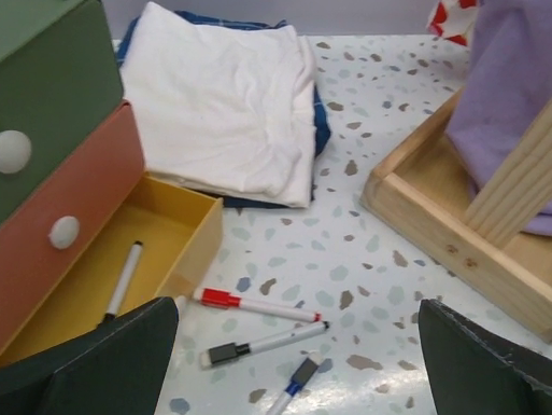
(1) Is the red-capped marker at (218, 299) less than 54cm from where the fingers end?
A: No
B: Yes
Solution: B
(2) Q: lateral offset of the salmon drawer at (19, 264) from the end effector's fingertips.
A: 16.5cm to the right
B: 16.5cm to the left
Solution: B
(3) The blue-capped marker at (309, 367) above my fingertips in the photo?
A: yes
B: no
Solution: B
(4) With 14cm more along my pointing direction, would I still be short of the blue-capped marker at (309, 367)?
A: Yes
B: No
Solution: B
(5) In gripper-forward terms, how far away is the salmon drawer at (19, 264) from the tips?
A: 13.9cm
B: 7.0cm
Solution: B
